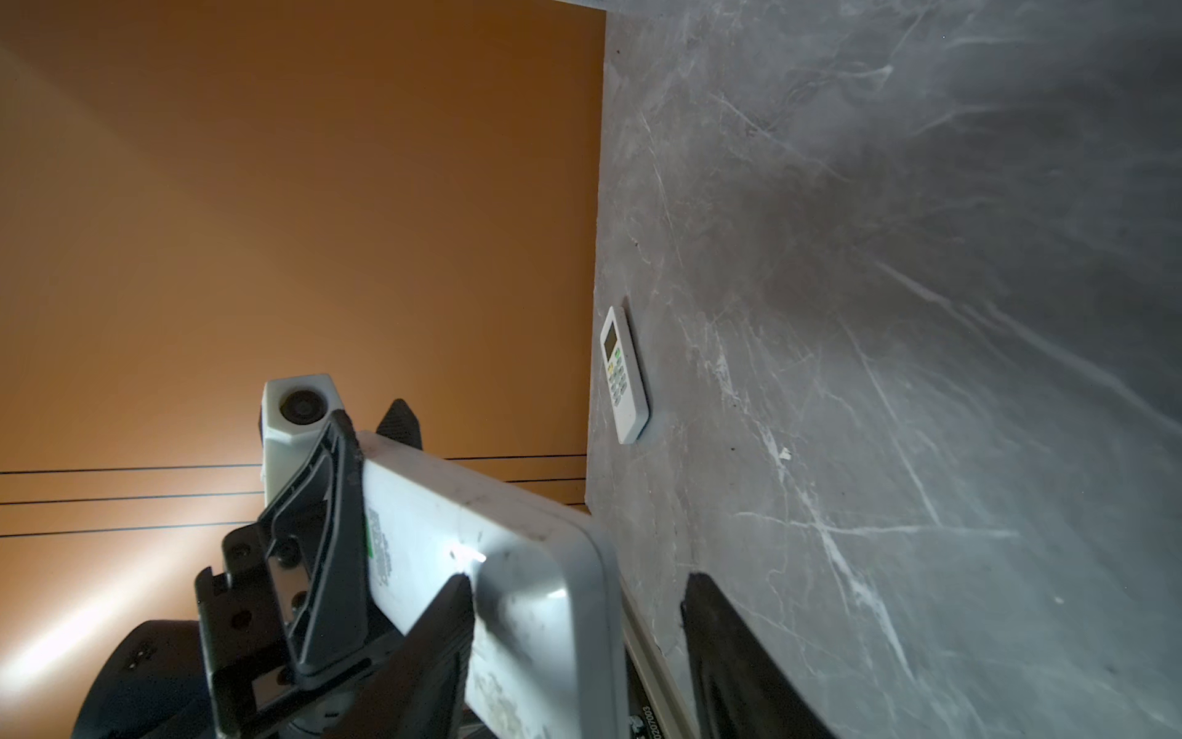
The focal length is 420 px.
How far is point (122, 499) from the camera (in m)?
0.524
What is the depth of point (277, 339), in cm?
54.0
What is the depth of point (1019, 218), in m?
0.115
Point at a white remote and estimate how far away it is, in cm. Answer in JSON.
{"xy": [630, 404], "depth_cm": 38.4}
